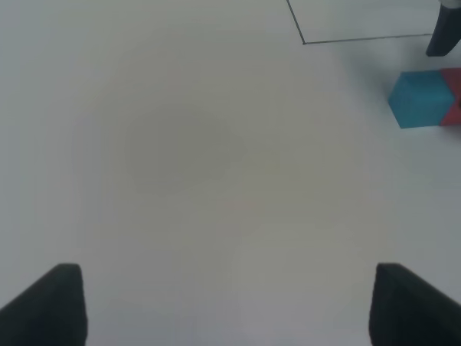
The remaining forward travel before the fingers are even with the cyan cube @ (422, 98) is 32.2 cm.
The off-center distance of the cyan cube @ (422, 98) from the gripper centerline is 18.6 cm to the right.
